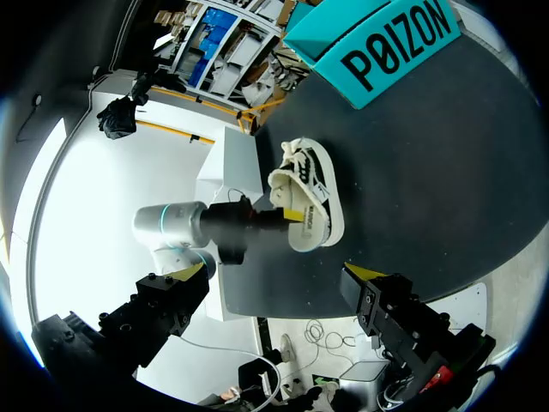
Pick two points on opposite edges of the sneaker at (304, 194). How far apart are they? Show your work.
Real span ≈ 13.1 cm
Edge pixels: (271, 201), (336, 188)
Span in the image = √((336 − 271)² + (201 − 188)²) = 66 px
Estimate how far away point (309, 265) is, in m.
0.383
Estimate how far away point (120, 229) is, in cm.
114.2
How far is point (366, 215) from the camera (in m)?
0.295
